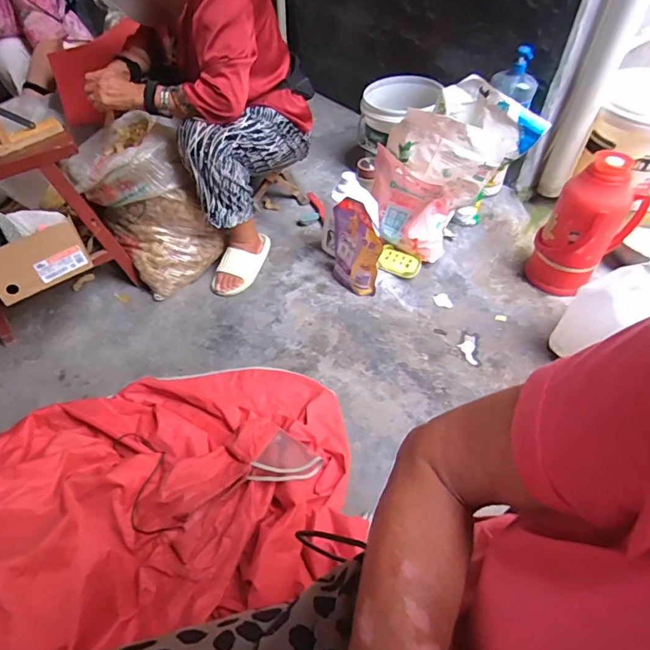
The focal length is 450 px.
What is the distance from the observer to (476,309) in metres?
1.326

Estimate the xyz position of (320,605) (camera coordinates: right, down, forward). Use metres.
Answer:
(-0.005, 0.230, 0.390)

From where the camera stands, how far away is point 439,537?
31.0cm

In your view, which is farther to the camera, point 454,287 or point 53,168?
point 454,287

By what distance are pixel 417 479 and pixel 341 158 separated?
159.6 cm

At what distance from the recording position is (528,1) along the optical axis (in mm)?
1148

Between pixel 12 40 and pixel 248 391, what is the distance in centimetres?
143.1

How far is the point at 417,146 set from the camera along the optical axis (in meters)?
1.275

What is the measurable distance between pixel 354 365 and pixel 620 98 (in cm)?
136.6

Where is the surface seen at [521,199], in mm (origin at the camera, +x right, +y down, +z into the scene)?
(677, -440, 1590)

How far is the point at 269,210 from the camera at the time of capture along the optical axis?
4.954 feet

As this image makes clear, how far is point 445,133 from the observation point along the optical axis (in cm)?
121.2

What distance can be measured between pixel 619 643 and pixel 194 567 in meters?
0.706

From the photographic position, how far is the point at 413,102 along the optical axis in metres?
1.576

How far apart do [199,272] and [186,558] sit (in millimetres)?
744

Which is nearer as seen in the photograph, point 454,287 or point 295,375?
point 295,375

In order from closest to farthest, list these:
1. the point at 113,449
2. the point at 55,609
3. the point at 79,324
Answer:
the point at 55,609
the point at 113,449
the point at 79,324

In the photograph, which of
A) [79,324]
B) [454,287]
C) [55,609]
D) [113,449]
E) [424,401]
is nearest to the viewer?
[55,609]

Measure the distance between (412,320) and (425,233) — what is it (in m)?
0.249

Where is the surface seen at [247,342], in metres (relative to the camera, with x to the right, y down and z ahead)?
(-0.202, 0.043, 1.157)

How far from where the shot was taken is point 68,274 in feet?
3.394

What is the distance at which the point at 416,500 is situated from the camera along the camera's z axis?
0.320 meters

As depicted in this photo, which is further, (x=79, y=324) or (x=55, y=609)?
(x=79, y=324)
